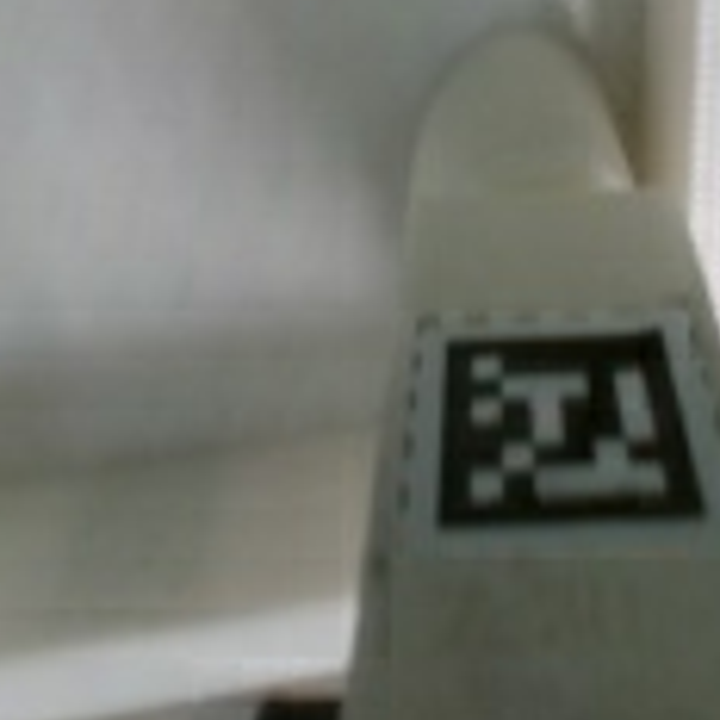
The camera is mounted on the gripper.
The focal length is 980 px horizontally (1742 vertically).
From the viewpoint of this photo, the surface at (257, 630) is 0.144 meters away.
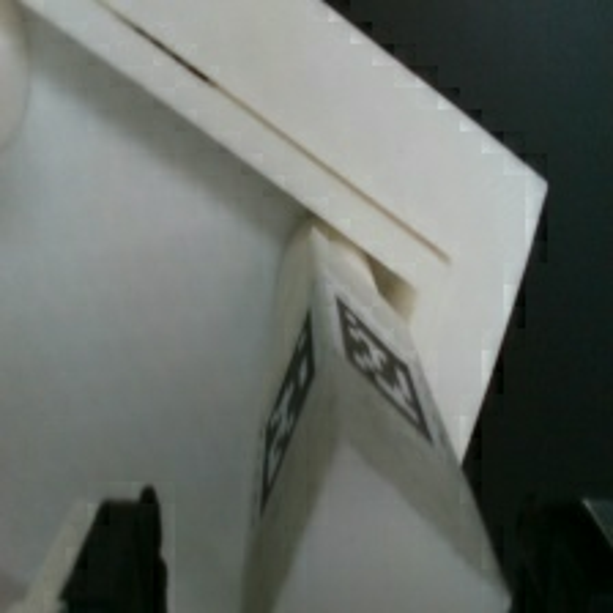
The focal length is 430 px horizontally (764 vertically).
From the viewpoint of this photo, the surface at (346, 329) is 0.089 meters away.
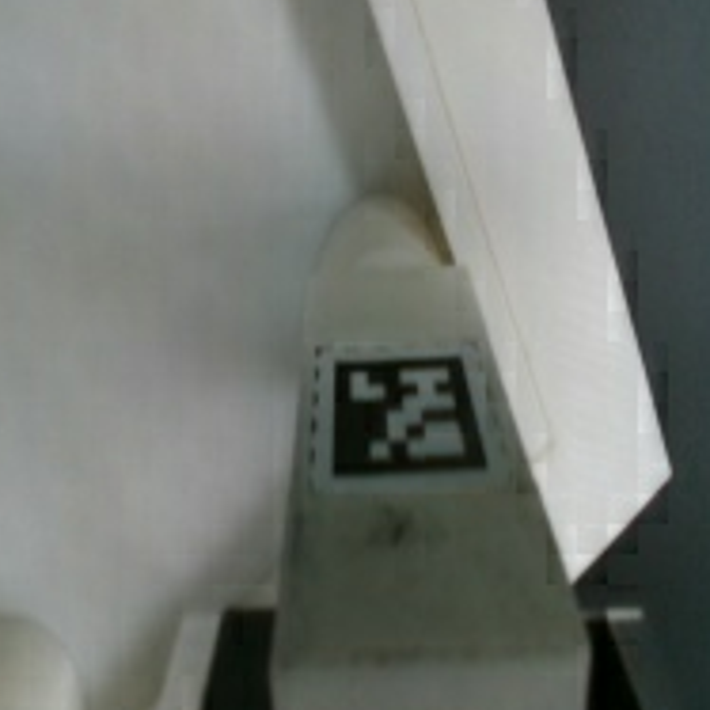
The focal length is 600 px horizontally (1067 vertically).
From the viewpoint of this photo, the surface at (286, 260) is 0.147 meters away.
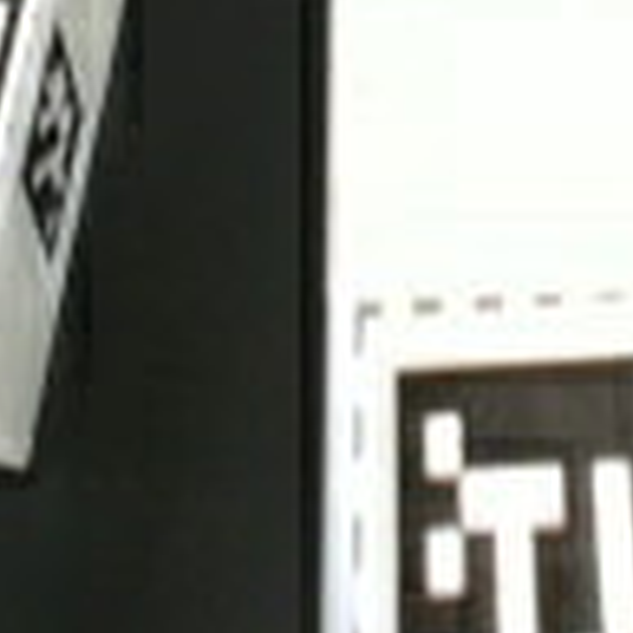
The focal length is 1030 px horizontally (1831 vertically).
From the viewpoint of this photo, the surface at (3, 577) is 0.201 meters away.
